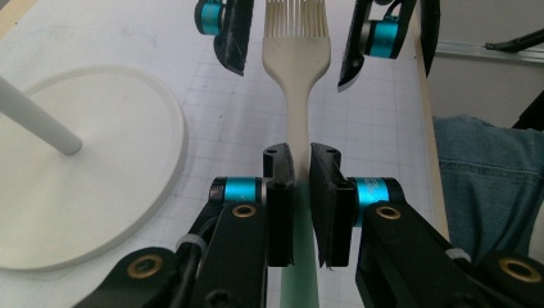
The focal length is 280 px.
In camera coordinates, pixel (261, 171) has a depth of 9.8 inches.
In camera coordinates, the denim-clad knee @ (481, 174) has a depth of 12.4 inches.
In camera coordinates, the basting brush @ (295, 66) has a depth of 4.3 inches.
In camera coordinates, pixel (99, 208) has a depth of 8.9 inches.
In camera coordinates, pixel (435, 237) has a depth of 2.4 inches.
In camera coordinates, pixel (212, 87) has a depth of 11.7 inches.
